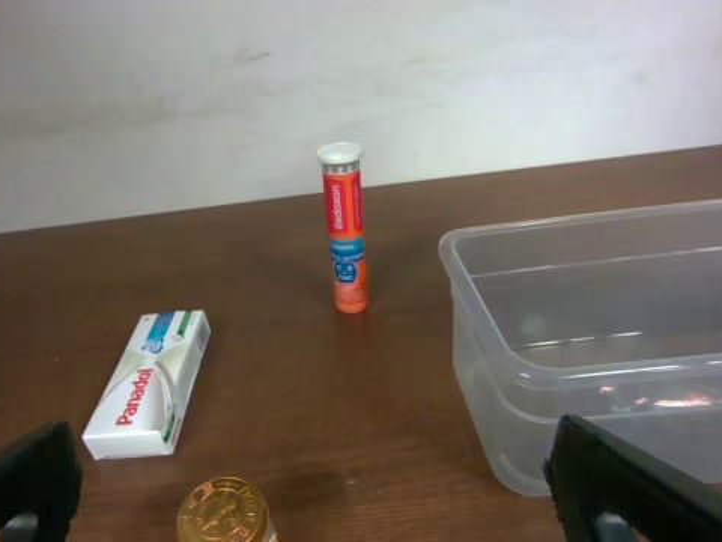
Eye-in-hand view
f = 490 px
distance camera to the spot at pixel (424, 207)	56.9 centimeters
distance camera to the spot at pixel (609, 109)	62.0 centimeters
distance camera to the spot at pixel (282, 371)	35.4 centimeters
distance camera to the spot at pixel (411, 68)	56.1 centimeters
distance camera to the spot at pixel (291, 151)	59.0 centimeters
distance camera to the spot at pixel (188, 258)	50.3 centimeters
